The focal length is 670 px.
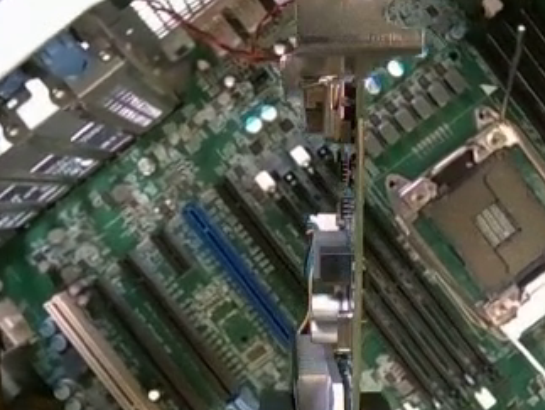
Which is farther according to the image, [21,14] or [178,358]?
[178,358]

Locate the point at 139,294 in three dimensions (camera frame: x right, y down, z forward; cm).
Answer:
(-6.7, 4.5, 33.2)

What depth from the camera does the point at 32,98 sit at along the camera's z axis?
0.226 meters

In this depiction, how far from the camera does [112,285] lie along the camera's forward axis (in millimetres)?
336

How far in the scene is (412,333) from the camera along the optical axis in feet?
1.072

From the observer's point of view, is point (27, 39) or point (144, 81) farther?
point (144, 81)

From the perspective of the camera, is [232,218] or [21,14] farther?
[232,218]

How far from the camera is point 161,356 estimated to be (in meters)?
0.331

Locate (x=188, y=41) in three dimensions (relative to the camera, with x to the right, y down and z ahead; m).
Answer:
(-0.039, -0.075, 0.307)

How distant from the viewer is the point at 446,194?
1.075ft

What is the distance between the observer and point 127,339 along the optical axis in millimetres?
333

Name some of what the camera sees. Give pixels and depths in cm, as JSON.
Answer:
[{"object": "motherboard", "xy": [113, 247], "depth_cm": 33.7}, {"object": "gpu", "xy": [336, 275], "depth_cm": 15.2}, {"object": "CPU socket", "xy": [503, 223], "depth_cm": 32.8}]

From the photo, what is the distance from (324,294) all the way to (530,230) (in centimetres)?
21.0

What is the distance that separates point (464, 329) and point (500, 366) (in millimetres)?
27

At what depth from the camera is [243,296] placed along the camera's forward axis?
13.09 inches

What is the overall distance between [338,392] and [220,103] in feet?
0.716

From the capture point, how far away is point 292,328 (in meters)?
0.332

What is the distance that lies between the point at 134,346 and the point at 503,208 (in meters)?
0.196
